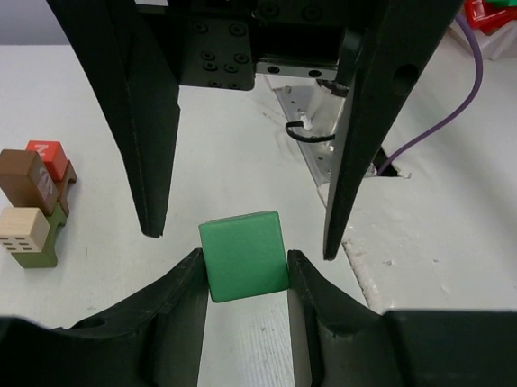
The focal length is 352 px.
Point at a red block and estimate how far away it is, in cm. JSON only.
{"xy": [48, 157], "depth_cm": 34.8}
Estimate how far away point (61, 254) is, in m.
0.355
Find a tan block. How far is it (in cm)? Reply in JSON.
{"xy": [20, 229], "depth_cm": 29.7}
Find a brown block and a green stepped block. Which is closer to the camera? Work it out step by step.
Brown block: pixel (20, 171), depth ≈ 29.6 cm
Green stepped block: pixel (243, 254), depth ≈ 15.1 cm
Depths: 15.1 < 29.6
Closer: green stepped block
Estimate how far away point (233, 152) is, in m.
0.475
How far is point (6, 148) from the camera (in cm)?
42.7
